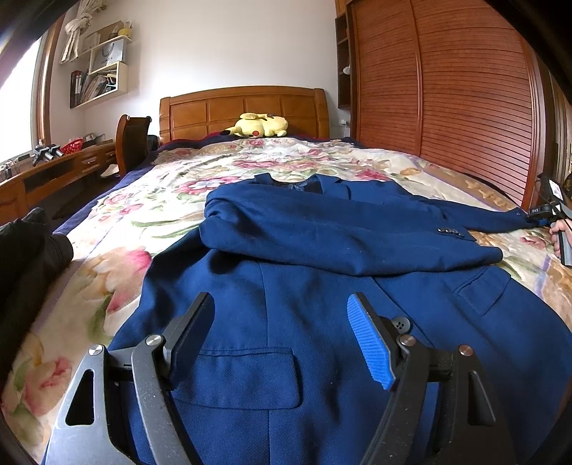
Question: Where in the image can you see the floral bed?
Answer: column 150, row 200

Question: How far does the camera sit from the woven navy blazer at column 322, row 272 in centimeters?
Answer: Estimated at 21.7 centimetres.

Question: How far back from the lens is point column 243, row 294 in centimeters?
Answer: 18.9 centimetres from the camera.

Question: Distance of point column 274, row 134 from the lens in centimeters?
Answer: Roughly 143.1 centimetres.

